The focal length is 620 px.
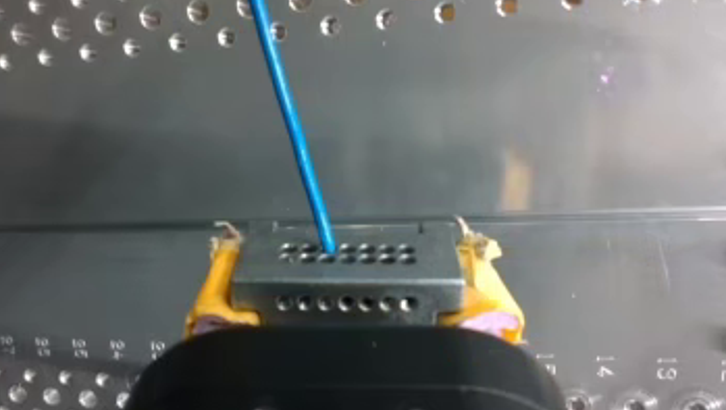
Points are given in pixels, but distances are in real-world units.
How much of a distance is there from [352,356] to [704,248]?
0.556ft

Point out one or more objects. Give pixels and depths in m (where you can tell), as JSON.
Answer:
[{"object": "blue cable", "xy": [286, 113]}, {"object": "connector", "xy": [344, 269], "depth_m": 0.114}]

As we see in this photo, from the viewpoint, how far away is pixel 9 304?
11.09 inches

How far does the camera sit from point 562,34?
206 millimetres

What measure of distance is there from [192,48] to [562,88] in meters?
0.135

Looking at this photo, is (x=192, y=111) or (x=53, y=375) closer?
(x=192, y=111)

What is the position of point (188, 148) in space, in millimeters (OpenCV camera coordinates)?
(-69, -22, 245)

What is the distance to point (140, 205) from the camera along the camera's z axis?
256 millimetres

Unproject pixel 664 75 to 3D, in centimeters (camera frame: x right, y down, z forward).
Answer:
(9.5, -4.1, 20.1)

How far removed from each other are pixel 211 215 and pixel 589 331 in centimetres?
14.9

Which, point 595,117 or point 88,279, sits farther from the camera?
point 88,279

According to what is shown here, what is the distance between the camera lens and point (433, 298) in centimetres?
11.1

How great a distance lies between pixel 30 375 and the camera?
0.947 feet

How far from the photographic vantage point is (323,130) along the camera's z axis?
231mm

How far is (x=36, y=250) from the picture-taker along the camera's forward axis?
27.2 centimetres

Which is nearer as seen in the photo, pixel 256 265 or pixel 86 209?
pixel 256 265

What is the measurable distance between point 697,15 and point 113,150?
0.706ft

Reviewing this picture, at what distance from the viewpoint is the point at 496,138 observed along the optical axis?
21.7 cm
